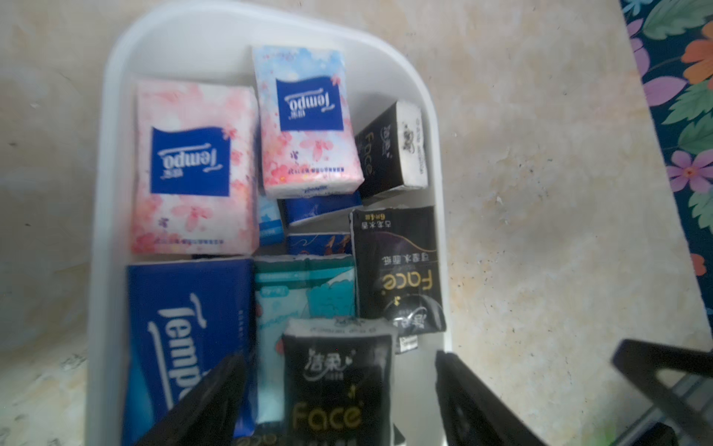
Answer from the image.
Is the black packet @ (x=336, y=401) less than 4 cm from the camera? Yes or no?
no
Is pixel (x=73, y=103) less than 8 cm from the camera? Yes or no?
no
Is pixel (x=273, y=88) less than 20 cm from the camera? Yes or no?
yes
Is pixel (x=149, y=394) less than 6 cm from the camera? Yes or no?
no
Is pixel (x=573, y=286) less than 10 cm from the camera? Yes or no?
no
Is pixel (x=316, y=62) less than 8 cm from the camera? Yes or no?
no
